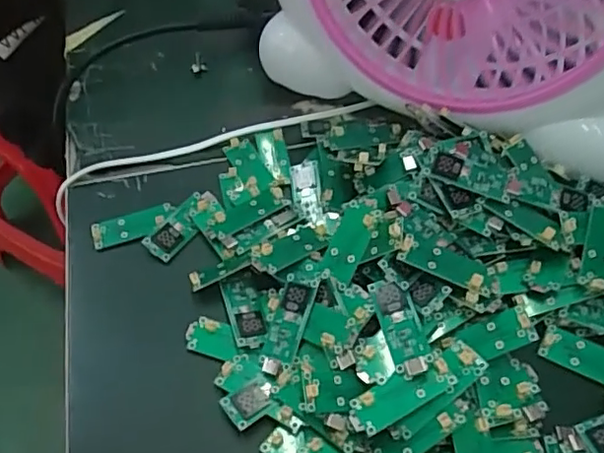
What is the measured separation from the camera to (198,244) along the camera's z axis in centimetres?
34.8

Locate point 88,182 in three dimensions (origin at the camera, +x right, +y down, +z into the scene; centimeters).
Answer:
(-13.7, -2.8, 38.1)

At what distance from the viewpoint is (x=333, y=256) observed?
0.313 meters

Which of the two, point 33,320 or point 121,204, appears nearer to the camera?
point 121,204

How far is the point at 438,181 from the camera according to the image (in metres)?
0.317

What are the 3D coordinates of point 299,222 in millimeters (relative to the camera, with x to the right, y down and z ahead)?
(-2, -3, 345)

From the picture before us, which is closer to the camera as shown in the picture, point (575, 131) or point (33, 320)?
point (575, 131)

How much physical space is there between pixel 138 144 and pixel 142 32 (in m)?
0.091

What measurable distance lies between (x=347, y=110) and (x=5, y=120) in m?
0.561

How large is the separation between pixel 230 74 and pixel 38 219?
1059mm

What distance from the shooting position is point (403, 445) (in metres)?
0.270

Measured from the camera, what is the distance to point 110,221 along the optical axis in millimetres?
356

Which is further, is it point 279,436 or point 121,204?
point 121,204

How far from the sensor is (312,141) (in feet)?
1.282

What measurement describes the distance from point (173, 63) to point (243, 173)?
12.5 cm

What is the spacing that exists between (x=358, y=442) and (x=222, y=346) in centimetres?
8.4

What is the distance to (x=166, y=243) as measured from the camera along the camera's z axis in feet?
1.127

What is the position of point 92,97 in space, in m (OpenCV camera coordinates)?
(-0.151, -0.093, 0.429)

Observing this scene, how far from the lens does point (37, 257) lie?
1.094 metres

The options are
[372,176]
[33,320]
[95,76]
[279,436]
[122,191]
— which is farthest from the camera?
[33,320]

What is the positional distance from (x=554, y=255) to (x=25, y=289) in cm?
123.0

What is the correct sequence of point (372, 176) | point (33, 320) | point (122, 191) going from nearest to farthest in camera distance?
point (372, 176)
point (122, 191)
point (33, 320)

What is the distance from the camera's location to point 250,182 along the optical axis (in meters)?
0.368
